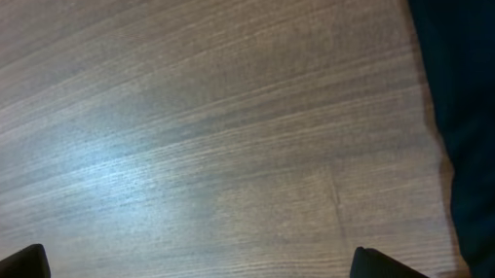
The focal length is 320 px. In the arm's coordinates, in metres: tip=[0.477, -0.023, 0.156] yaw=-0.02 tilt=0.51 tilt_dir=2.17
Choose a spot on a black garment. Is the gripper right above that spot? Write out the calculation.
Black garment: pixel (466, 2)
Going straight down, the gripper lands at: (272, 186)
Error right in the picture ≈ 0.123 m
Error up in the picture ≈ 0.126 m
Picture right, in the arm's axes = (cos(yaw), sin(yaw)) = (cos(-0.02), sin(-0.02)) = (1.000, -0.020)
Picture up, in the arm's axes = (-sin(yaw), cos(yaw)) = (0.020, 1.000)
Move = error right × picture right + error up × picture up = 0.123 × (1.000, -0.020) + 0.126 × (0.020, 1.000) = (0.126, 0.124) m
Target = tip + move = (0.477, -0.023) + (0.126, 0.124) = (0.603, 0.101) m
Length of the move = √(0.126² + 0.124²) = 0.177 m
Lined up (within 0.02 m)? 0.177 ≥ 0.02, so no
